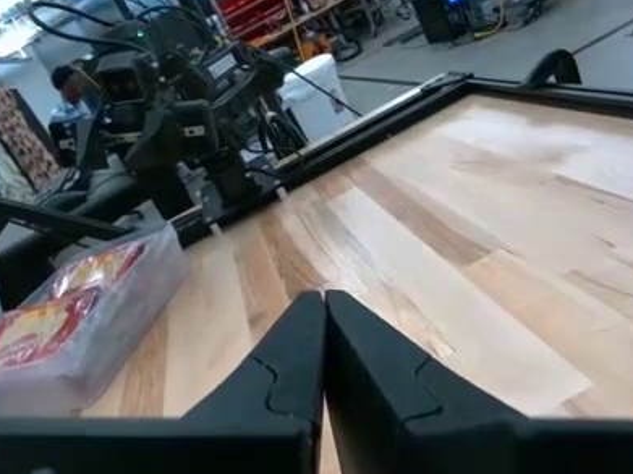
What's the spatial distance between the spot at pixel (229,70) and the spot at pixel (348,418) (cm)? Tell me briefly. -> roughly 75.7 cm
Is the spot at pixel (229,70) less than 50 cm away from where the picture was taken? -> no
Please tell me the depth of the spot at pixel (520,390) as seen from the camera. In cm, please. Answer in a sentence. -> Its depth is about 29.3 cm.
what is distance between the spot at pixel (89,314) and the spot at pixel (193,243)
In cm, please. Answer in a sentence. -> I'd say 22.4 cm.
Can you tell how far the spot at pixel (75,296) is from the camera (cm)? Answer in a sentence. -> It's 56.7 cm away.
Distance of the spot at pixel (89,314) from the lens (cm)? Answer in a sentence. -> It's roughly 50.4 cm from the lens.
Depth of the spot at pixel (348,418) from the viewer (cm)? Answer in a sentence. -> The spot at pixel (348,418) sits about 8.2 cm away.
Compare the spot at pixel (193,243) with the spot at pixel (114,81): which one is closer to the camera? Tell me briefly. -> Going with the spot at pixel (114,81).
